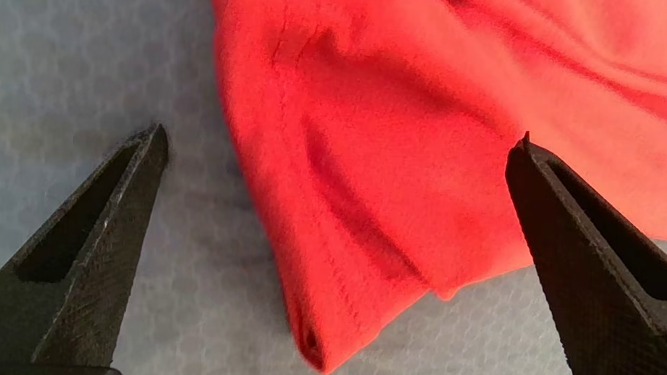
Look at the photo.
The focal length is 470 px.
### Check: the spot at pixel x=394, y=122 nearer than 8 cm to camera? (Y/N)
N

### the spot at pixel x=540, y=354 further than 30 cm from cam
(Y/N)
N

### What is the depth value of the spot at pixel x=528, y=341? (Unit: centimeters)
20.4 cm

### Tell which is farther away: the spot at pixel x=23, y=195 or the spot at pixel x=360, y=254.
the spot at pixel x=360, y=254

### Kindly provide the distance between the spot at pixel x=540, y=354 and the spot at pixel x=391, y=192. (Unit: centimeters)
12.8 cm

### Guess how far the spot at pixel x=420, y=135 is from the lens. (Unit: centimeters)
13.4 cm

